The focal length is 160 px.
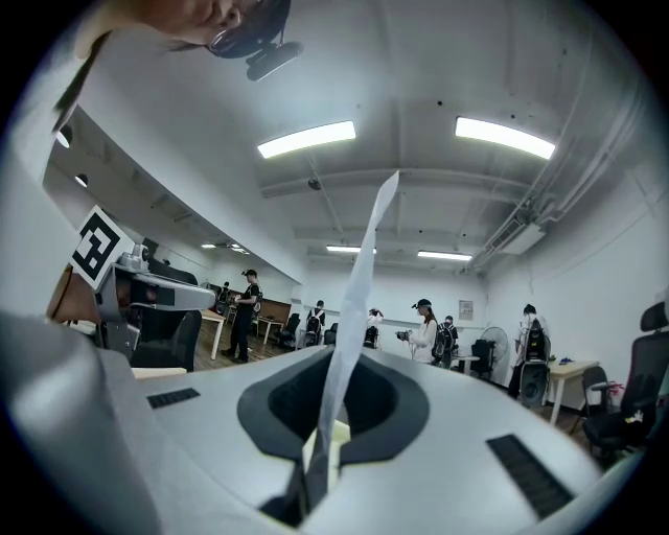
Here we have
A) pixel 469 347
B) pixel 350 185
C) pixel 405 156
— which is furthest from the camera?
pixel 469 347

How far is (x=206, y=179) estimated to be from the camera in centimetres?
195.4

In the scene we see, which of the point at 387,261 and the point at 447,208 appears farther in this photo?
the point at 387,261

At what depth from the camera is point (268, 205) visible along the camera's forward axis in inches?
132.99

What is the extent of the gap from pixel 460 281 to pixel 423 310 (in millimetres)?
2922

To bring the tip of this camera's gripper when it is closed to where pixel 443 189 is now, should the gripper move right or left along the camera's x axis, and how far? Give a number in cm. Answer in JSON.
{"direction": "right", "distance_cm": 168.2}

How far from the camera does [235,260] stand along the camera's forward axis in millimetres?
6265

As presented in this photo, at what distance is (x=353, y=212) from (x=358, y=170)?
115.4cm

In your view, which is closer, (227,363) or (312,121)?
(312,121)

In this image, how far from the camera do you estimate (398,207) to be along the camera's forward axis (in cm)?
299.1

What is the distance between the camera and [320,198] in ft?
10.561

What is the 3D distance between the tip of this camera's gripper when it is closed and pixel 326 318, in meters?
4.874

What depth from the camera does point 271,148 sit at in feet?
5.027

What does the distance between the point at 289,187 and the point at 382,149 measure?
6.414ft

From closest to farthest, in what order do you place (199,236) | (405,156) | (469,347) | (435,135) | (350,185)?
(435,135) → (405,156) → (350,185) → (469,347) → (199,236)

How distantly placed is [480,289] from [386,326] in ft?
9.602

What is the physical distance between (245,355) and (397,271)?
14.345ft

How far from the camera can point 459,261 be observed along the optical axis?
3724 mm

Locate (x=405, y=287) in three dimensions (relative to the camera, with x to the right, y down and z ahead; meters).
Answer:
(1.925, 0.557, 4.314)

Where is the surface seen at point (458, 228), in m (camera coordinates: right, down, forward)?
(2.656, -0.888, 2.942)

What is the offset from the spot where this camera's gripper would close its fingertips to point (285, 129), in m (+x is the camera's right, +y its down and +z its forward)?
(-0.794, -2.204, 1.796)

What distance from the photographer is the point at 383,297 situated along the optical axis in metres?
4.422

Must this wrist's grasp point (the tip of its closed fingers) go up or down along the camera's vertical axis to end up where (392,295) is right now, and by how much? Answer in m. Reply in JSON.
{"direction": "down", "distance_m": 0.714}

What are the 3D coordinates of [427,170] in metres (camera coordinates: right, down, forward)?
(1.348, -1.480, 1.985)

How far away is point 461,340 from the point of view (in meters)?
3.363

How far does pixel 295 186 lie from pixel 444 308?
4777 mm
